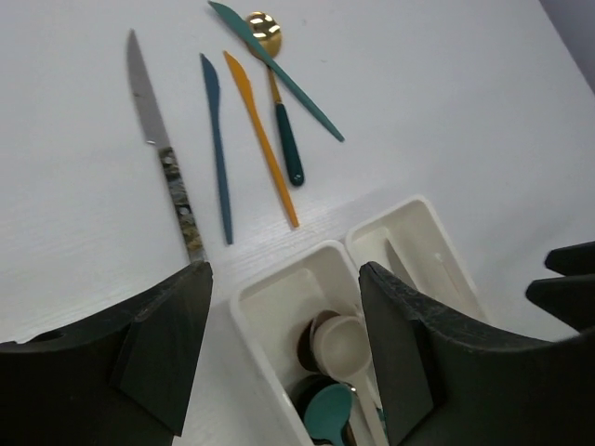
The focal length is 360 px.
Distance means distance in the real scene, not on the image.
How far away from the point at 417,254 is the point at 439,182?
0.11m

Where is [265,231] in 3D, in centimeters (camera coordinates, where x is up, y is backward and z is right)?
(-0.3, -32.4, -3.1)

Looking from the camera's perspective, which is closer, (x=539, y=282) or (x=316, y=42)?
(x=539, y=282)

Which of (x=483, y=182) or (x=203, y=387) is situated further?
(x=483, y=182)

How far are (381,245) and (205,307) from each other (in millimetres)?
247

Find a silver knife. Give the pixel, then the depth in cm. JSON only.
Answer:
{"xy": [147, 98], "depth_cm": 31.7}

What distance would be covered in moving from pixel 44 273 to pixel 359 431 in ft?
0.87

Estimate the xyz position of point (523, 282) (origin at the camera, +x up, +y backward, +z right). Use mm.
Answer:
(-63, -418, 259)

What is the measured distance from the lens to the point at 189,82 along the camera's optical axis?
1.098 ft

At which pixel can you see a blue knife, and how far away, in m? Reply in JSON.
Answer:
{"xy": [217, 139], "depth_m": 0.329}

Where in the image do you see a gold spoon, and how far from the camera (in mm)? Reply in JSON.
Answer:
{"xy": [262, 27], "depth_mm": 362}

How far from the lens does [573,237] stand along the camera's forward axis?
469 mm

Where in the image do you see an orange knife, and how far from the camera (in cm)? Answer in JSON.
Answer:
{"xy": [262, 135], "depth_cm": 34.4}

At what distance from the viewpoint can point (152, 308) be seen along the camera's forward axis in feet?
0.31

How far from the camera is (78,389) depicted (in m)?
0.06

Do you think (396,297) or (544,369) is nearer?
(544,369)

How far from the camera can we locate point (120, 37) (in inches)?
12.71

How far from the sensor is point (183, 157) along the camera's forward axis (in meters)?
0.32

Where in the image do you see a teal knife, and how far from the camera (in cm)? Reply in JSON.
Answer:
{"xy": [283, 74], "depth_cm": 36.8}

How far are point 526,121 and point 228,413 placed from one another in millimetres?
517

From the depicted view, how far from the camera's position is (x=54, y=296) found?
25.6cm

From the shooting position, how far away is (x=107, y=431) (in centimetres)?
7.4
